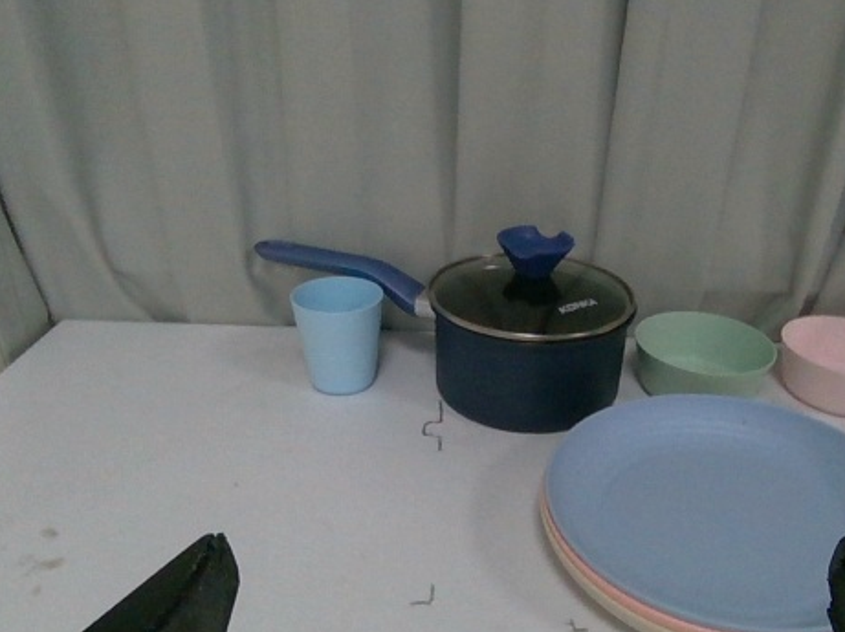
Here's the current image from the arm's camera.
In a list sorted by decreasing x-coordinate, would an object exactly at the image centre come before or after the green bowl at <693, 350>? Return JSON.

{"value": "after"}

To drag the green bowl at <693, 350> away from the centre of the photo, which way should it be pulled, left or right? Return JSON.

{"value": "right"}

